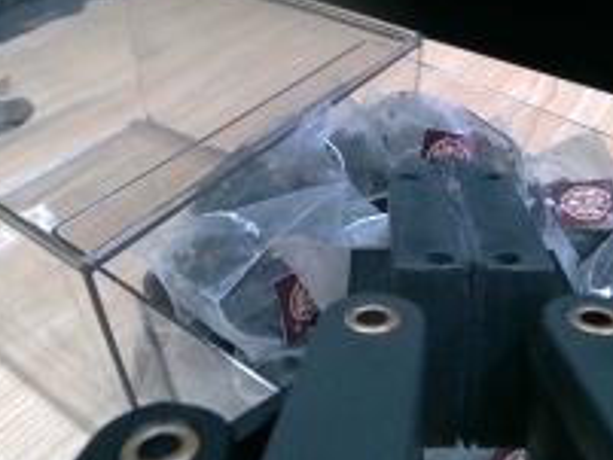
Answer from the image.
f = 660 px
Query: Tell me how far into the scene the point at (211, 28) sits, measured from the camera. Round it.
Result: 32 centimeters.
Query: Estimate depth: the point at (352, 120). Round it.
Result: 22 centimeters.
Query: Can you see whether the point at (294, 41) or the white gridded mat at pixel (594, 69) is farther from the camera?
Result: No white gridded mat visible.
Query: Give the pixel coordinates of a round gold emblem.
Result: (587, 205)
